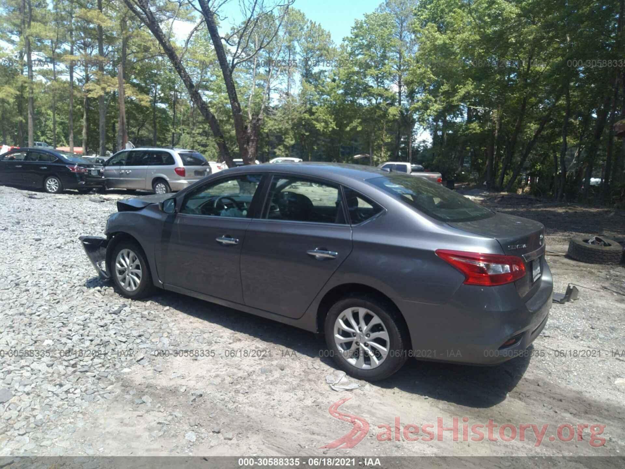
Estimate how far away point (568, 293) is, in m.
5.777
